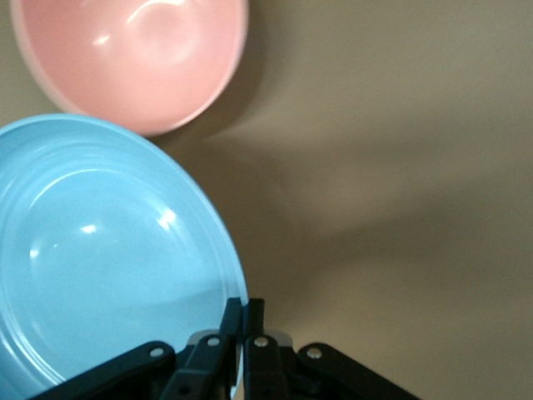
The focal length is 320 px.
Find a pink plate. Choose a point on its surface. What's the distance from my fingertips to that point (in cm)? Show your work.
Where the fingertips would meet: at (247, 318), depth ≈ 16.4 cm
Pink plate: at (141, 66), depth ≈ 23.6 cm
Forward = object depth − fingertip depth = 23.6 − 16.4 = 7.2 cm
Right of the fingertips ≈ -8.2 cm
Down from the fingertips ≈ -15.9 cm
Total distance = √(forward² + right² + down²) = √(7.2² + (-8.2)² + (-15.9)²) = 19.3 cm
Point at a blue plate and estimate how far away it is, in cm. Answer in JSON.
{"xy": [119, 260], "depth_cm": 17.6}
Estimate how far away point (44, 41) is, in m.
0.204
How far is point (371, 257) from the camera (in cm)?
26.4
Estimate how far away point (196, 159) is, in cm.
25.8
